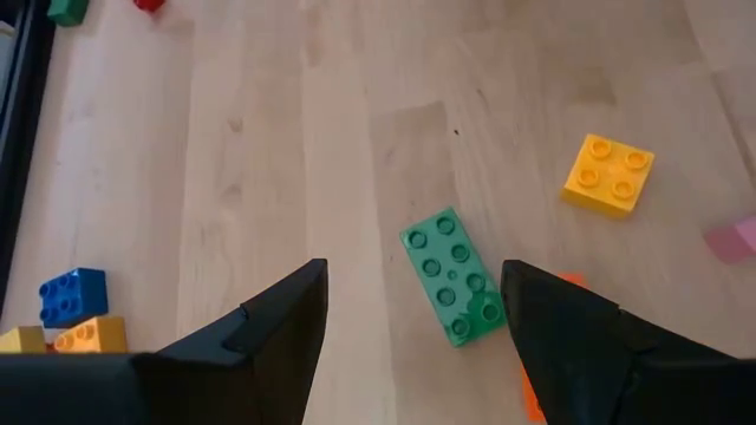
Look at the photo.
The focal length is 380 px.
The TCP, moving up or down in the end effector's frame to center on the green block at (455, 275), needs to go 4 cm down.
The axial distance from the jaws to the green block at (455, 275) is 7 cm.
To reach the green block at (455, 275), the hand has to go right.
